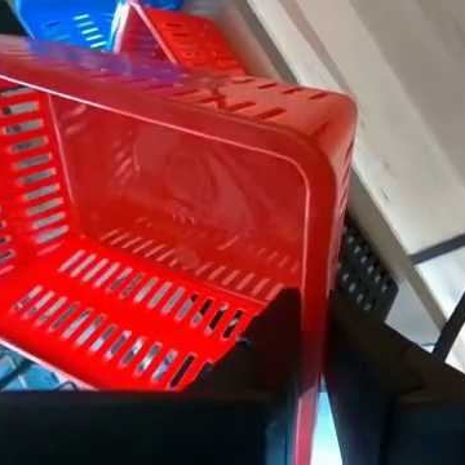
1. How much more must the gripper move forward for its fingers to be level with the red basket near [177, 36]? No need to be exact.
17 cm
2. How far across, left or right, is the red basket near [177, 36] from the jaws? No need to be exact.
7 cm left
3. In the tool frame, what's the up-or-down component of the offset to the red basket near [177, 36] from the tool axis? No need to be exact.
8 cm up
